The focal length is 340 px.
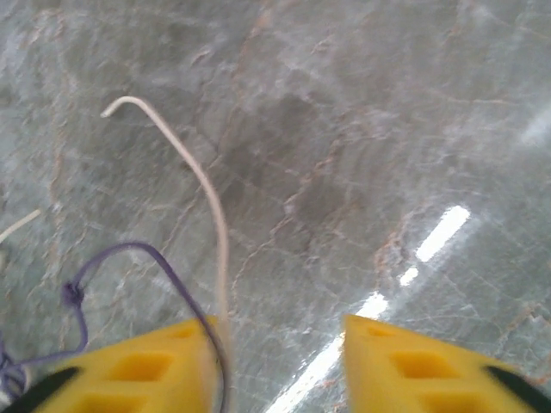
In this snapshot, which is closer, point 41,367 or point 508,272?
point 508,272

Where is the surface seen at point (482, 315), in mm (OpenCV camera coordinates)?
(77, 42, 127)

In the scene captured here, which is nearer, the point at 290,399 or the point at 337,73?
the point at 337,73

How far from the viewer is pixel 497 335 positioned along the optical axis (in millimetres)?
128

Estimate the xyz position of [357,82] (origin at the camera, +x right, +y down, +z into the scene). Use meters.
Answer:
(0.026, -0.040, 0.112)

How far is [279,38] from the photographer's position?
0.110m

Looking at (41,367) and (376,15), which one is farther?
(41,367)

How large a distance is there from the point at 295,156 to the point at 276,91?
2.3cm

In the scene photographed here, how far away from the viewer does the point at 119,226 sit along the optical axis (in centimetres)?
12.7

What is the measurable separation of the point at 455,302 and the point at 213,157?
10.5 cm

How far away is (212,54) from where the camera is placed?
0.369 ft

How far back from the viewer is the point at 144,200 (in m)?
0.125

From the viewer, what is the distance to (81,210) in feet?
0.416

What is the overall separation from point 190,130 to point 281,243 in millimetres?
52

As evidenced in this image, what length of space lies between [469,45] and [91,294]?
16.5 centimetres

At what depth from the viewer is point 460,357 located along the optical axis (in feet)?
0.218

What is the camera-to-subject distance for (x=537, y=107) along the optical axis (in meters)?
0.110
